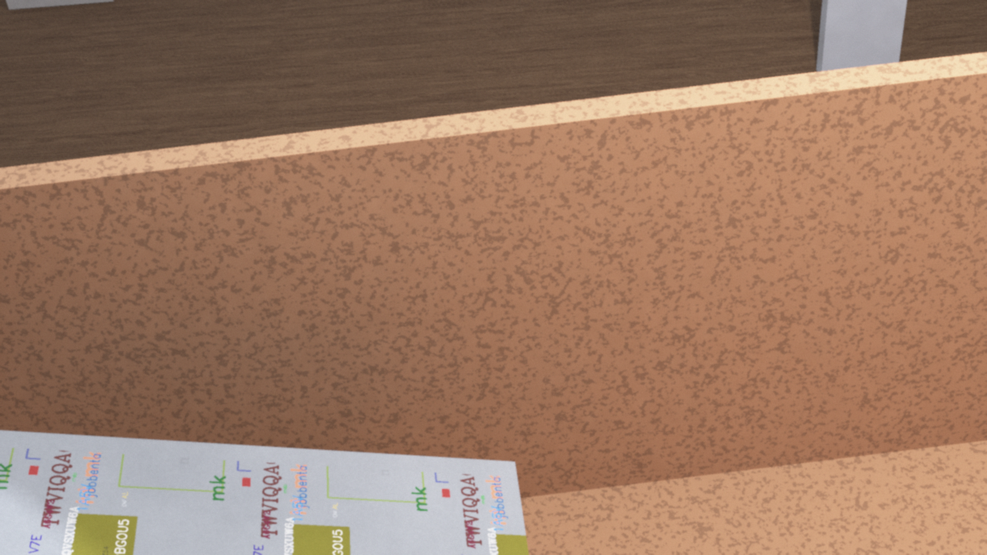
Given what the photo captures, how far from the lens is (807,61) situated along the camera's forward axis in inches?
96.36

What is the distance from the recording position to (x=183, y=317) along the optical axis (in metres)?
0.438

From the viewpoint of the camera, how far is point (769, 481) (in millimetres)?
507

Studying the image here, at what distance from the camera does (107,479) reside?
365 mm

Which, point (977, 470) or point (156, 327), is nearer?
point (156, 327)

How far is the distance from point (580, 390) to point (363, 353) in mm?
79

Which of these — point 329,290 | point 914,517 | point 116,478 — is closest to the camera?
point 116,478

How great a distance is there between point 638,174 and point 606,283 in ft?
0.145

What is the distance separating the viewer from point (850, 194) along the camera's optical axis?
43.2 centimetres

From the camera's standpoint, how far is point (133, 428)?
0.468m

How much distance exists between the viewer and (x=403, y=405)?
1.552 feet

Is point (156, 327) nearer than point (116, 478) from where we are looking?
No

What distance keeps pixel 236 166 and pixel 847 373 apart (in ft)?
0.757

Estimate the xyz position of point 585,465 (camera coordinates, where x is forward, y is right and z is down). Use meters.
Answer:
(0.502, 0.035, 0.070)

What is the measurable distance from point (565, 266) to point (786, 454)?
13.2 cm

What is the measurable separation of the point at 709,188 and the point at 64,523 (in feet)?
0.709

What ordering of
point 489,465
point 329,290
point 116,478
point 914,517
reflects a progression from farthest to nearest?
1. point 914,517
2. point 329,290
3. point 489,465
4. point 116,478

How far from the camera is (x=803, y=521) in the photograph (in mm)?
491

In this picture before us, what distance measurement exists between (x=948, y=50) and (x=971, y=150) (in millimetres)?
2157

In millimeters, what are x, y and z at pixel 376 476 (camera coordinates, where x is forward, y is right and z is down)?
(385, -34, 57)

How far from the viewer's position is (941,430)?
0.508 m

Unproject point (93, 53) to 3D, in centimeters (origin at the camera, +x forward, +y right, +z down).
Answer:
(268.0, -80.0, -44.8)
